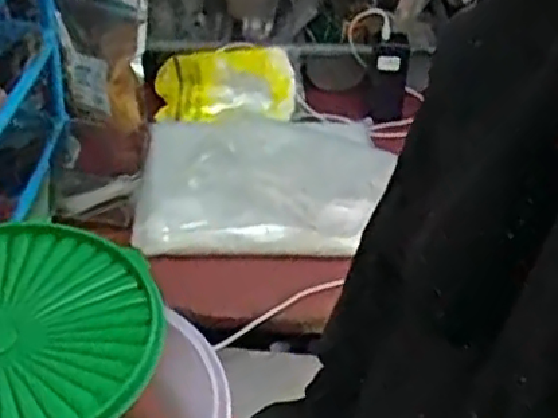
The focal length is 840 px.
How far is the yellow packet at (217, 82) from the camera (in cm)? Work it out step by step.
Edge pixels: (154, 84), (297, 83)
Physical size ≈ 22.5 cm
Apparent size = √((297 - 154)² + (84 - 83)²) = 143 px
Distance from the camera = focal length · physical size / apparent size = 840 · 22.5 / 143 = 132.2 cm
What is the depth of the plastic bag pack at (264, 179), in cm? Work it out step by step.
Edge pixels: (138, 187), (385, 187)
Physical size ≈ 33.5 cm
Apparent size = 385 - 138 = 247 px
Distance from the camera = focal length · physical size / apparent size = 840 · 33.5 / 247 = 113.9 cm
